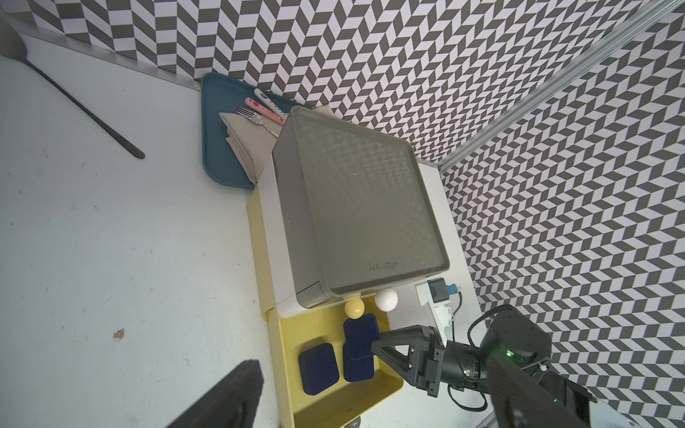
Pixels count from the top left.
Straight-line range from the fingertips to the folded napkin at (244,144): 42.8 centimetres.
